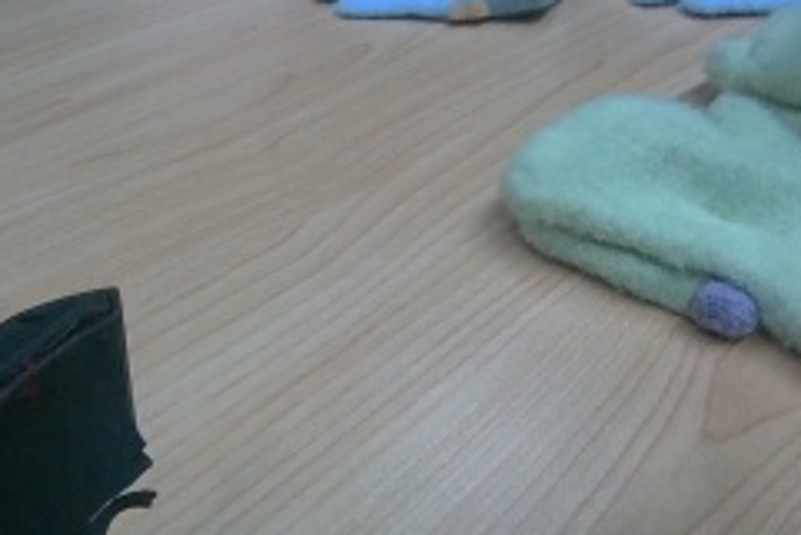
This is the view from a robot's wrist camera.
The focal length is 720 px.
Please work out how wide the small purple pompom near column 722, row 310 is. I need it in millimeters. Use a full sentence. Answer: To fit around the small purple pompom near column 722, row 310, the fingers should spread 15 mm.
Can you tell how far the small purple pompom near column 722, row 310 is from the camera, in millimeters? Use a full sentence. Answer: Relative to the camera, the small purple pompom near column 722, row 310 sits at a depth of 170 mm.
